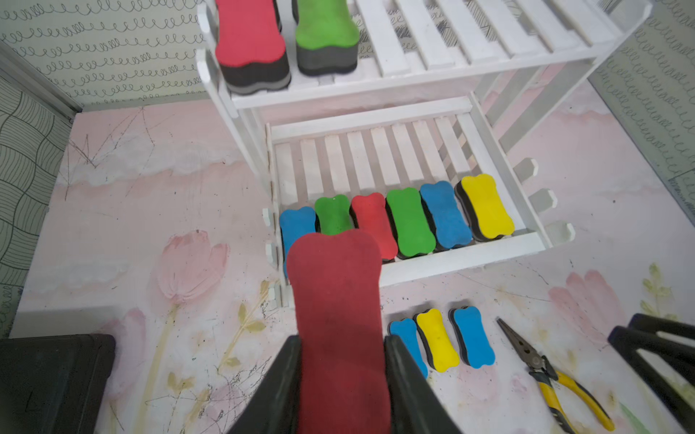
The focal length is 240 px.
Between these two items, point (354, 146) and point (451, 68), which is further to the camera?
point (354, 146)

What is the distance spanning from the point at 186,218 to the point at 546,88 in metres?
0.514

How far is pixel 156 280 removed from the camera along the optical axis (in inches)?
14.85

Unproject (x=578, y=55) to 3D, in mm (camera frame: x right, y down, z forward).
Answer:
(175, -108, 180)

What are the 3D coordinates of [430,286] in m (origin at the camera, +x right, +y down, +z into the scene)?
(0.137, 0.110, 0.380)

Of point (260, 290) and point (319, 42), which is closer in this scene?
point (319, 42)

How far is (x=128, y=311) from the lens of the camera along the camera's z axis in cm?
36.1

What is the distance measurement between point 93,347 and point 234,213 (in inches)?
9.19

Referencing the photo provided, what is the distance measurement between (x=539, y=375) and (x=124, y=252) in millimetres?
636

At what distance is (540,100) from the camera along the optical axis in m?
0.245

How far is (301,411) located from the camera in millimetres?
82

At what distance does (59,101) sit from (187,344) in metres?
0.533

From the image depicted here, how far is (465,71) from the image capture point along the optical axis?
0.171 meters

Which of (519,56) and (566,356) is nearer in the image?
(519,56)

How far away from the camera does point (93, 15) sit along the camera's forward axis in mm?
394

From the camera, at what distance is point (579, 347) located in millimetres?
351

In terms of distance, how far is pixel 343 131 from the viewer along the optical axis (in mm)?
319

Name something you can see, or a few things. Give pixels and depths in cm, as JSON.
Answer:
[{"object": "green eraser", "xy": [324, 30], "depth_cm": 13.9}, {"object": "red whiteboard eraser", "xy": [335, 297], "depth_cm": 9.4}, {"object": "white shelf", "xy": [468, 38], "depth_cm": 17.1}]
